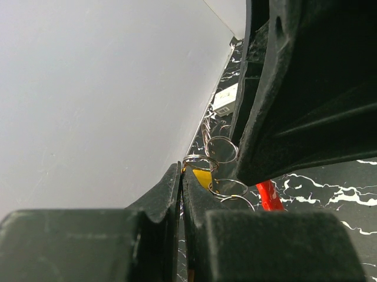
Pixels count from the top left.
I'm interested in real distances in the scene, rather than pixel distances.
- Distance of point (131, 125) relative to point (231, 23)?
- ~45.5 cm.
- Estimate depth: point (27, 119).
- ~47.4 cm.
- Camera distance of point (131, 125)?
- ~58.9 cm.
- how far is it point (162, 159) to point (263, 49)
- ~53.9 cm.
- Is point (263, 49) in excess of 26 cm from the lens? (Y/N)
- N.
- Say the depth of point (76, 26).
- ~51.4 cm.
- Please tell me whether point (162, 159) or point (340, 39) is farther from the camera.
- Point (162, 159).
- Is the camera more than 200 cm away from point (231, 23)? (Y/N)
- N.
